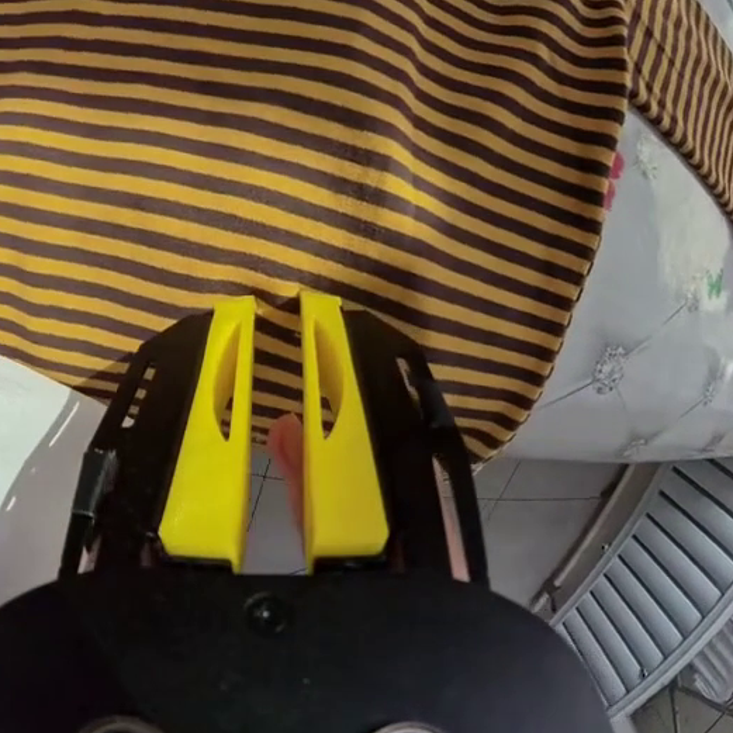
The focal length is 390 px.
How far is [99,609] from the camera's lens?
0.136ft

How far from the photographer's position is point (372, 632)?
0.049m

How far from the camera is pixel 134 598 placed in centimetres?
4.5

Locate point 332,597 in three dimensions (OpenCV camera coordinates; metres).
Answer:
(-0.003, 0.033, 0.052)

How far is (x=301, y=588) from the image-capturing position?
0.172ft

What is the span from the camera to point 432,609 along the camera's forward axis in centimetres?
5.3

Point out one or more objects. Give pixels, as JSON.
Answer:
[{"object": "bed", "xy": [674, 352]}]

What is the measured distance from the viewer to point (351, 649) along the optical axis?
0.154 feet

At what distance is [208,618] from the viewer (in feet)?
0.150

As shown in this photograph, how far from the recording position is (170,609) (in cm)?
4.5

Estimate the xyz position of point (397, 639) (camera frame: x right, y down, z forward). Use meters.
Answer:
(0.006, 0.037, 0.049)
